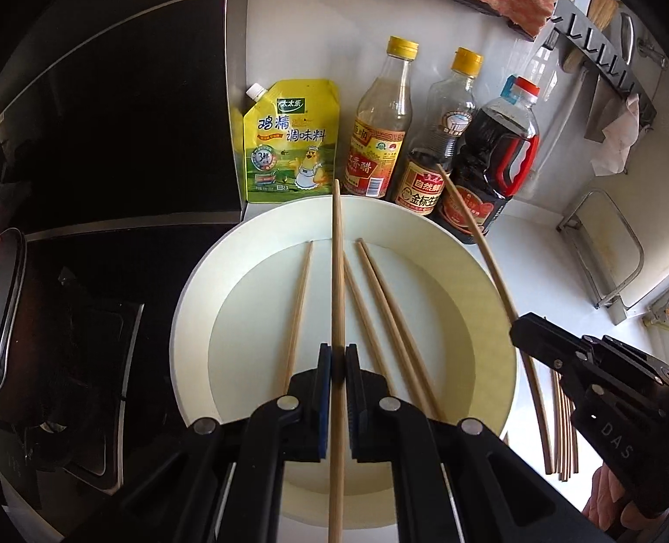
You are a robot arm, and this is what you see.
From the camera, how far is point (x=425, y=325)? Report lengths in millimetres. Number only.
257
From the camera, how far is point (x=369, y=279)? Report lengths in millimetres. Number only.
279
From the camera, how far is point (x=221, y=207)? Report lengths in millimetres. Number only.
330
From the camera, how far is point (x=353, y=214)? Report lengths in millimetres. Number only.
283
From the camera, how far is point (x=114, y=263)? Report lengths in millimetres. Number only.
280
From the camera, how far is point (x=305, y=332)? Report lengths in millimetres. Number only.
238
